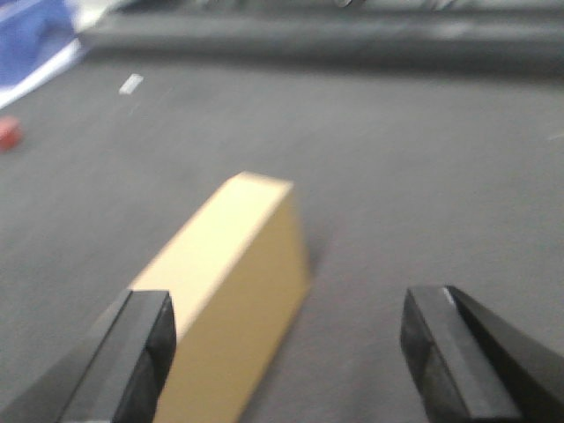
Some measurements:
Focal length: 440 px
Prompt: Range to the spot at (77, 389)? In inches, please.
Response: The spot at (77, 389) sits about 3.2 inches away.

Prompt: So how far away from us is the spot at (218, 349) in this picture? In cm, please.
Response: About 33.2 centimetres from the camera.

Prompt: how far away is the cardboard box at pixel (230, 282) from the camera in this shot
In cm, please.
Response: That's 32.7 centimetres.

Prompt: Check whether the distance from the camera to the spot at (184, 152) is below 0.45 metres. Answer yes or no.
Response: no

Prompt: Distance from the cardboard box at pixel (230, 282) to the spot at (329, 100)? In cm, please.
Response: Best guess: 56.4 centimetres.

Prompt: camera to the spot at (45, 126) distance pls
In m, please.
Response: That's 0.898 metres.

